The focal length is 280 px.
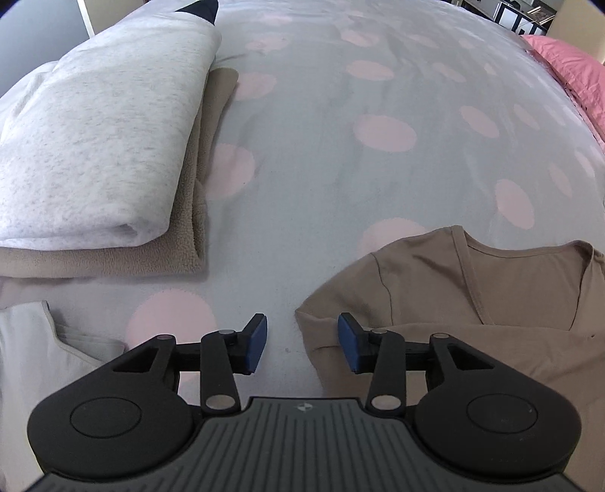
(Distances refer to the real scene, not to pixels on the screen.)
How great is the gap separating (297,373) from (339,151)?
0.204 m

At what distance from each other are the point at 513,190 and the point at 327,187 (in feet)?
0.781

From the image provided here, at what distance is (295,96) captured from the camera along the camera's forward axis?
30.3cm

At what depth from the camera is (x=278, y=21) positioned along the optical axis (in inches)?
16.93

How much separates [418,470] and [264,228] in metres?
0.202

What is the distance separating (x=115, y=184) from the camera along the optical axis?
0.431ft

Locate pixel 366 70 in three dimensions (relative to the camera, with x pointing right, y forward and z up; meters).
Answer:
(0.094, 0.348, 0.266)

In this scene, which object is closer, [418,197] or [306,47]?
[418,197]

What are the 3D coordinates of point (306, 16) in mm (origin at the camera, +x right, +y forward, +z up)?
(8, 452, 505)

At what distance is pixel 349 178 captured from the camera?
250 millimetres

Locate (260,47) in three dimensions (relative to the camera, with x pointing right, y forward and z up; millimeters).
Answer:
(-69, 367, 331)

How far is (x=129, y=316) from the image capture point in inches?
7.17

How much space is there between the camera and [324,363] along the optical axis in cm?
16.9

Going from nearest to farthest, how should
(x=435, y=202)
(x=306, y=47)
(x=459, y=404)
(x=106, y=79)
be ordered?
(x=459, y=404) → (x=106, y=79) → (x=435, y=202) → (x=306, y=47)

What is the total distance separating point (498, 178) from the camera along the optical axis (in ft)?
0.898

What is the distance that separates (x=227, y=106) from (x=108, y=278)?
225mm

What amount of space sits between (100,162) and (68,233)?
0.052m

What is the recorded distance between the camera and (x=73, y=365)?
13.8 cm

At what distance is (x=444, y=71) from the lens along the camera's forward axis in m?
0.384

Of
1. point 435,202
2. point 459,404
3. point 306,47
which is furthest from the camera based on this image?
point 306,47

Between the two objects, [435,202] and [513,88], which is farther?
[513,88]

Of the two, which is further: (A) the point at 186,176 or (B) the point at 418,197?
(B) the point at 418,197

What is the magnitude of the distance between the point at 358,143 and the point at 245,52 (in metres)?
0.263
